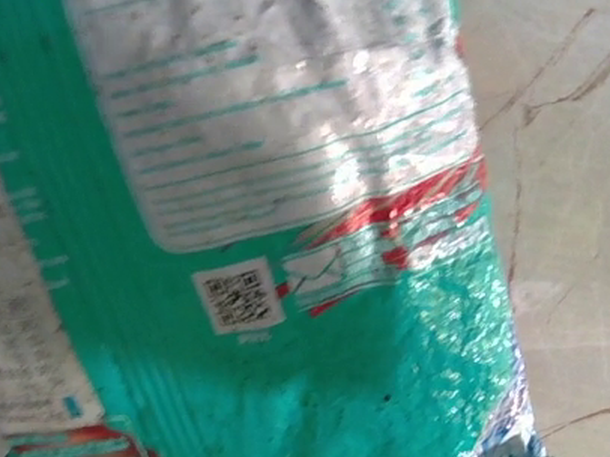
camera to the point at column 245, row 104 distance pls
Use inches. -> 3.2in.
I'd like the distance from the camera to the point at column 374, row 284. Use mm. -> 95mm.
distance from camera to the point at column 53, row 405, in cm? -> 10.4cm.
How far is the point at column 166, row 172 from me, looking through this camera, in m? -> 0.086m.
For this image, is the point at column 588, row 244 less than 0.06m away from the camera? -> Nope.
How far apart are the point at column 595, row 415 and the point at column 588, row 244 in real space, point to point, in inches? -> 1.7in.
